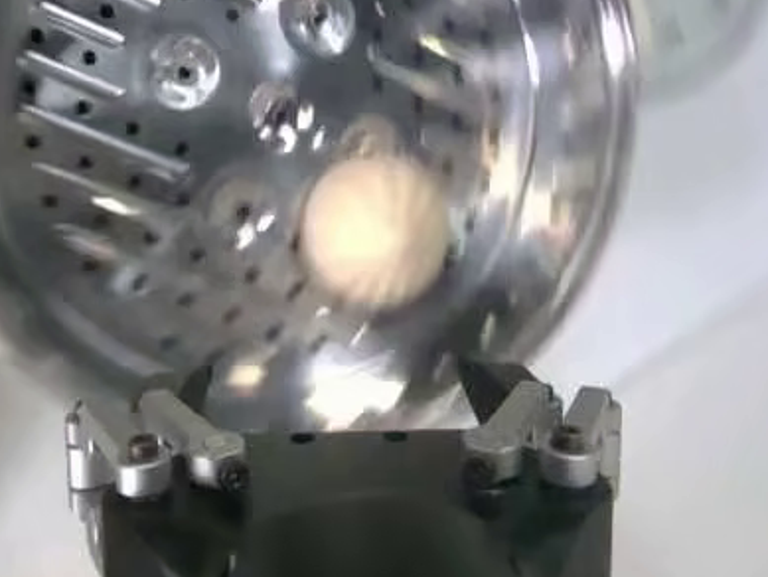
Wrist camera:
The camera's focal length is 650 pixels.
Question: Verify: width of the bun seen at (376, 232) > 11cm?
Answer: No

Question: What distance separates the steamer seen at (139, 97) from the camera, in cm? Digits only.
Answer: 30.7

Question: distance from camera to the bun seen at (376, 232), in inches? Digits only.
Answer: 11.4

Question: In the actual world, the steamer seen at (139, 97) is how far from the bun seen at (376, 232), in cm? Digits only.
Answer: 12.9

